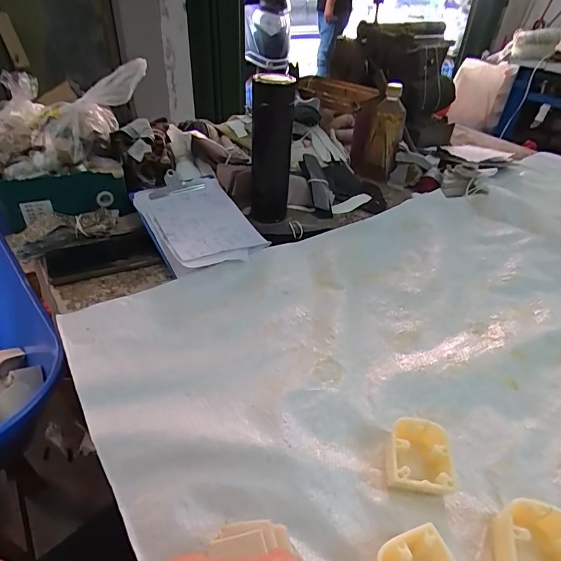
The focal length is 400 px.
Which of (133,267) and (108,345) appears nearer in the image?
(108,345)

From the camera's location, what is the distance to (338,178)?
33.51 inches

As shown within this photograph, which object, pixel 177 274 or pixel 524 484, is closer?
pixel 524 484

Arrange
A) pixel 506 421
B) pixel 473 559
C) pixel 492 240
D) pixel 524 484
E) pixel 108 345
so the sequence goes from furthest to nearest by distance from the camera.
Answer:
pixel 492 240
pixel 108 345
pixel 506 421
pixel 524 484
pixel 473 559

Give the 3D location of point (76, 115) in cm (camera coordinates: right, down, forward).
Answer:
(-31.8, -25.8, 61.9)

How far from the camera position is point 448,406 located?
1.318 ft

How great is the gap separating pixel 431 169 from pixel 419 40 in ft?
1.449

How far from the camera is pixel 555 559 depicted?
28.6 centimetres

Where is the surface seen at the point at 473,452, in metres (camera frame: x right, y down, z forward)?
(0.179, 0.160, 0.367)

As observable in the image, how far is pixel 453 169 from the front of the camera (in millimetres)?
809

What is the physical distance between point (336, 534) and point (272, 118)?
1.812 feet

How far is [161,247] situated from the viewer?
0.559 meters

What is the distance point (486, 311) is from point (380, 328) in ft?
0.529

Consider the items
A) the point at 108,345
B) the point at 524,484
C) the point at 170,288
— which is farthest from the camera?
the point at 170,288

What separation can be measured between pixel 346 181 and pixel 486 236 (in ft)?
1.023

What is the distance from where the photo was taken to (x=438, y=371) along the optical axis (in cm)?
43.1

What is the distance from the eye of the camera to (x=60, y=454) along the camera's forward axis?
3.507 feet

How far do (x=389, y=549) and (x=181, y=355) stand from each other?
268 millimetres

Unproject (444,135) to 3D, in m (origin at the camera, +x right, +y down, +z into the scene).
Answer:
(0.442, -0.391, 1.064)

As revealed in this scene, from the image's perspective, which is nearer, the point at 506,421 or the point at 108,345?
the point at 506,421

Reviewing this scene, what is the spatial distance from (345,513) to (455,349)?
0.789 feet

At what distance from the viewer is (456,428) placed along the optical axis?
15.18 inches

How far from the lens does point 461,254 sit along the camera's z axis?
0.639 metres
